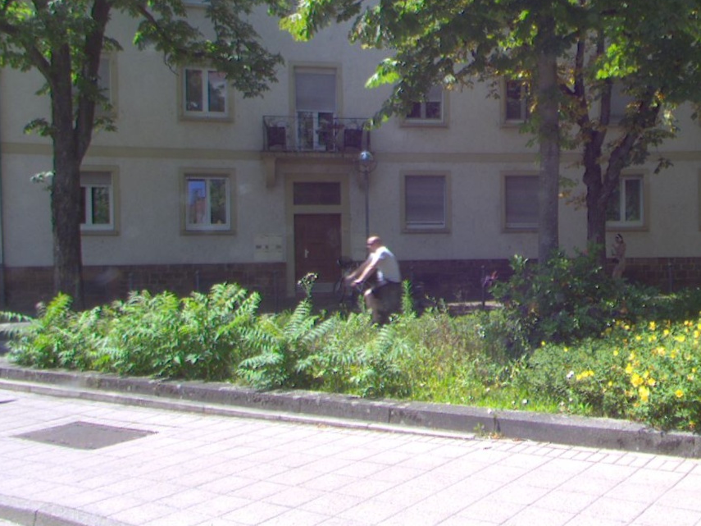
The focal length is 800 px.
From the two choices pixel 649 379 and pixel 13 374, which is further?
pixel 13 374

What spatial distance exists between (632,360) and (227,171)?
18766mm

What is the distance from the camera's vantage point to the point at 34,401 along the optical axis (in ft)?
29.9

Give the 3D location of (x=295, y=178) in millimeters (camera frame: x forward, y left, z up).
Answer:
(23707, 1501, 2335)

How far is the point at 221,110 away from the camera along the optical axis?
23.9 meters

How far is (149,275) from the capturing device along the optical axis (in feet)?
75.7

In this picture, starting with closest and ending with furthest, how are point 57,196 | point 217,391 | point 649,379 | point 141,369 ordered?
point 649,379 → point 217,391 → point 141,369 → point 57,196

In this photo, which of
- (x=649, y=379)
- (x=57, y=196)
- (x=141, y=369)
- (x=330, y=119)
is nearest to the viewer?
(x=649, y=379)

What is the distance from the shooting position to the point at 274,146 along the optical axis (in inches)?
927

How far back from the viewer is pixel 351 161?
23664mm

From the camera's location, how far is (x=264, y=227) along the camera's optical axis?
23.6 m

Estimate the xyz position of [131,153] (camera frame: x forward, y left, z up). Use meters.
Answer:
(22.97, 5.78, 2.84)

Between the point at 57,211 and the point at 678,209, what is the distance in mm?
16684

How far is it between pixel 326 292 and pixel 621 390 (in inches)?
723

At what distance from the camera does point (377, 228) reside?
78.5 ft

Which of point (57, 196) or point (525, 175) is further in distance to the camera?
point (525, 175)

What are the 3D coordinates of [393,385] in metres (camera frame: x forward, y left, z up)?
(7.22, -0.40, -1.05)

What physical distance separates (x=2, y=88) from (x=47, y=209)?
3.10 m

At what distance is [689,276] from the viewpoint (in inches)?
904

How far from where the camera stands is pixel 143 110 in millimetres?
23045

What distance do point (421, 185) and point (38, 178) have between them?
405 inches

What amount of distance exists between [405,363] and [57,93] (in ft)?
45.8
